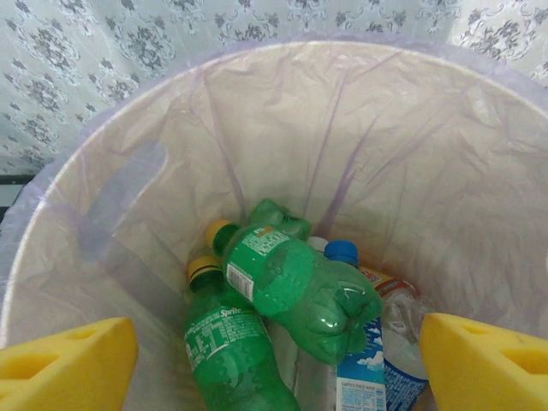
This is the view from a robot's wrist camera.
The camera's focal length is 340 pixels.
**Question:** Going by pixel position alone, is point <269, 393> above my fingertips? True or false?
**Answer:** False

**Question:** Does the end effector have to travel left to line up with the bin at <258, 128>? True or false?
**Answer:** True

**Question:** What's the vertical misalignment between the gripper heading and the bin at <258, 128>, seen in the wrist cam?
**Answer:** Up by 19 millimetres

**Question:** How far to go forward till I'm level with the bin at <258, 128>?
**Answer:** 172 millimetres

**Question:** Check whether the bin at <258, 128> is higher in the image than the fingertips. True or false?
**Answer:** True

